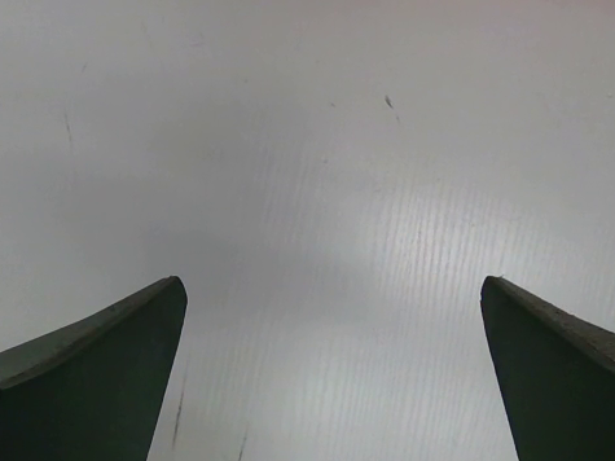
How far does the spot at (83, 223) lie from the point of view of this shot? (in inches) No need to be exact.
12
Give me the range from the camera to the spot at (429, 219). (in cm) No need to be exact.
30
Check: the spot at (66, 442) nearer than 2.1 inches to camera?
no
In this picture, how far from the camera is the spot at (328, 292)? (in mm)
301
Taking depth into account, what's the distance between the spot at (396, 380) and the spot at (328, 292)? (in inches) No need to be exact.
3
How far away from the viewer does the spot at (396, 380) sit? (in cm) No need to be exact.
30
